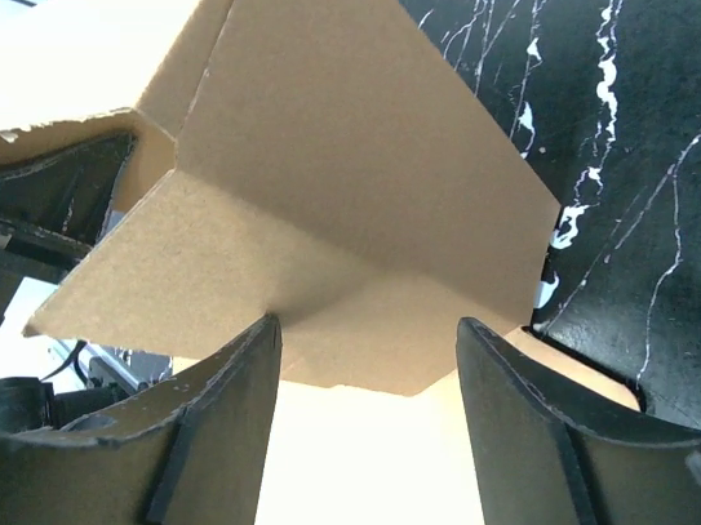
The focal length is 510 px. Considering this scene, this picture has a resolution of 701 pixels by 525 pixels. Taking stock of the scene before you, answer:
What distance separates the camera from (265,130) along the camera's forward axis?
0.108 m

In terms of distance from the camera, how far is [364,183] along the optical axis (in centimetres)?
13.4

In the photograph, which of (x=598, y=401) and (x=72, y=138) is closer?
(x=598, y=401)

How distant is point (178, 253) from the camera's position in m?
0.117

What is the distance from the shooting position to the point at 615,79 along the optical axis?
8.42 inches

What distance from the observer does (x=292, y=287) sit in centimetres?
14.2

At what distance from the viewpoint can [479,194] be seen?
0.176 metres

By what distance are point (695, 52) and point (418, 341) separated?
0.523 ft

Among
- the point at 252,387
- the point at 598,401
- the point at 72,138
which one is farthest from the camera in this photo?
the point at 72,138

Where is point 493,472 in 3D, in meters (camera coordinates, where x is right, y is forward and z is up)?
(0.030, 0.103, -0.043)

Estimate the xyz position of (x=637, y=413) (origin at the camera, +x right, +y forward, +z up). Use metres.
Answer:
(0.044, 0.075, -0.023)

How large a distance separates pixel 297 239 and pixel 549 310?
0.153m

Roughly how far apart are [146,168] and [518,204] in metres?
0.243

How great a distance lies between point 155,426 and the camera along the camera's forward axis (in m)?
0.071

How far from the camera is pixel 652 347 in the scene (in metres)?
0.201

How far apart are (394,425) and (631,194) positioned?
0.585 feet

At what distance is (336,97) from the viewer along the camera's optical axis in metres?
0.119

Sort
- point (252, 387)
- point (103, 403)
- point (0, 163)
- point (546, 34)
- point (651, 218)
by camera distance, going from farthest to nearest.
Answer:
point (103, 403) → point (0, 163) → point (546, 34) → point (651, 218) → point (252, 387)

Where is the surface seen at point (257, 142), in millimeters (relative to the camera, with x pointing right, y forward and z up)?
(-20, 108, 25)

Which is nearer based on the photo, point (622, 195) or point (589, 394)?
point (589, 394)

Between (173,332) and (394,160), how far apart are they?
0.077 m

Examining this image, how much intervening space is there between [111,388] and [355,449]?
1.220ft

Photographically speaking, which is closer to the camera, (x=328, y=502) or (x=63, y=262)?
(x=63, y=262)
